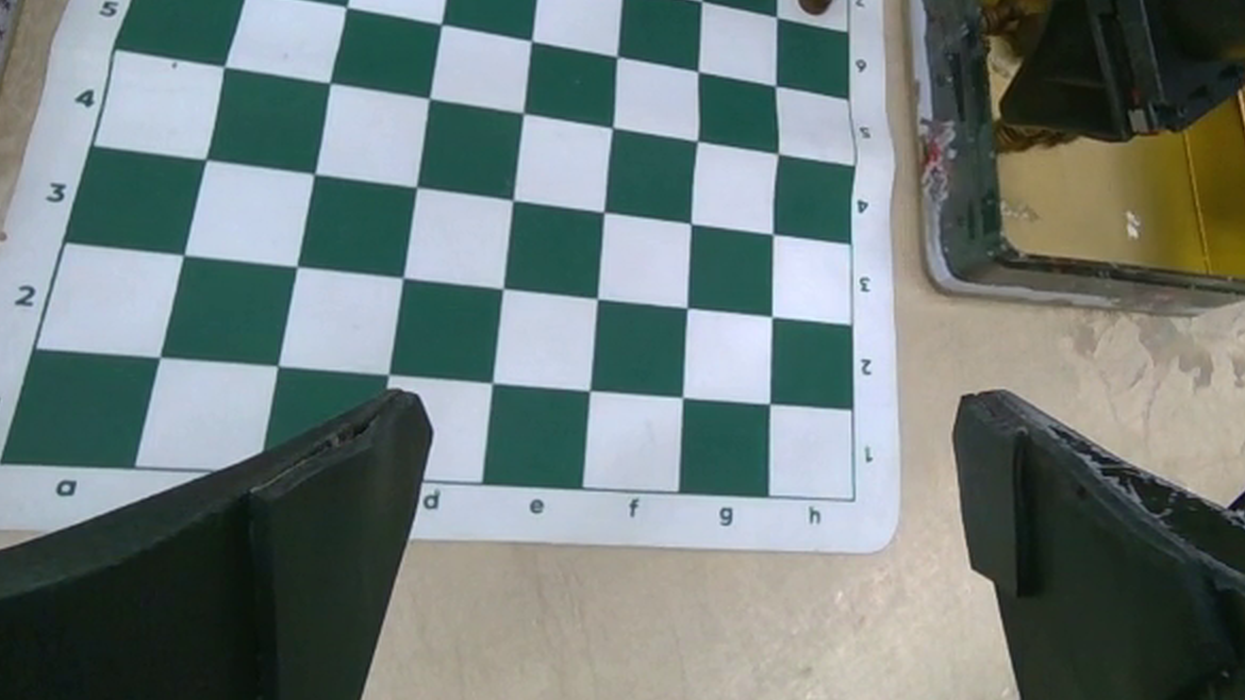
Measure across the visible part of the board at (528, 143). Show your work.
Actual size ≈ 33.7 cm
Edge pixels: (36, 130), (891, 154)
Apparent size = √((891 - 36)² + (154 - 130)²) = 855 px
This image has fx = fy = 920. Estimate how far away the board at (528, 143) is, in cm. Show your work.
Depth = focal length · actual size / apparent size = 920 · 33.7 / 855 = 36.3 cm
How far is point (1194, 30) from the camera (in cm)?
32.0
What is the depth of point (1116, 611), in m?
0.09
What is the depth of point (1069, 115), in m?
0.39
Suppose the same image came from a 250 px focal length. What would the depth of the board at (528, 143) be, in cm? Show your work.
Depth = focal length · actual size / apparent size = 250 · 33.7 / 855 = 9.9 cm
